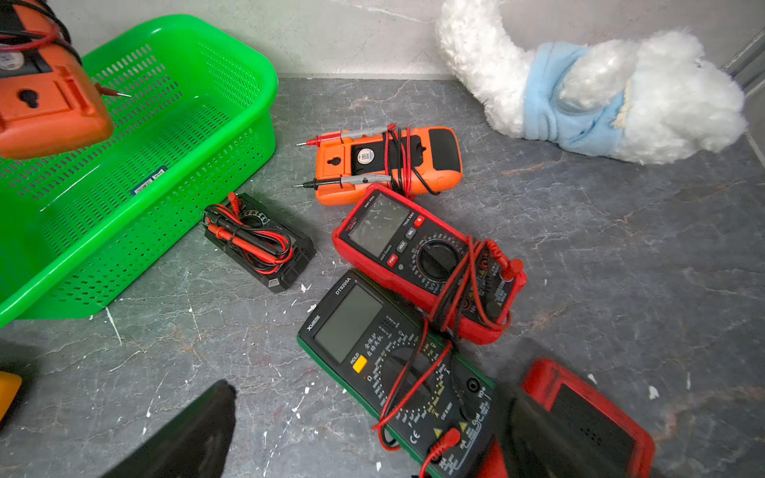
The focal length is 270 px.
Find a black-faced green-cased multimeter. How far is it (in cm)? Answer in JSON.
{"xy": [359, 334], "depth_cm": 24.1}
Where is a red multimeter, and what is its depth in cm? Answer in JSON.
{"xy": [405, 247], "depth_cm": 24.9}
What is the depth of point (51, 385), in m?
0.274
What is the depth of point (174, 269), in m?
0.317
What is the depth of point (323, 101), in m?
0.417
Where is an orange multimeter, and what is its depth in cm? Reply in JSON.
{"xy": [54, 115], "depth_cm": 22.3}
